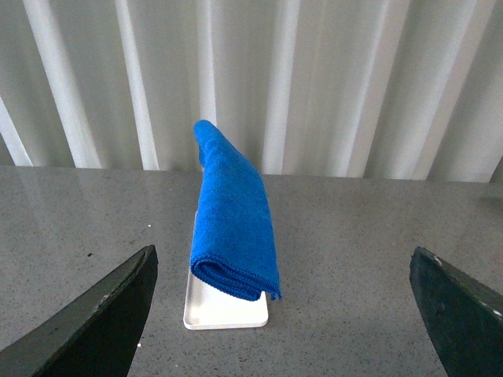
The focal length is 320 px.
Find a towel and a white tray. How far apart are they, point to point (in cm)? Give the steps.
Towel: pixel (234, 213), depth ≈ 32.1 cm
White tray: pixel (229, 316), depth ≈ 39.5 cm
Gap in the image plane ≈ 13.6 cm
Depth gap = 39.5 - 32.1 = 7.4 cm
Distance = sqrt(gap in the image plane^2 + depth gap^2) = sqrt(13.6^2 + 7.4^2) = 15.5 cm
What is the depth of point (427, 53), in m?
0.613
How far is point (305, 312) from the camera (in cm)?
40.6
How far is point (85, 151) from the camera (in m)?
0.700
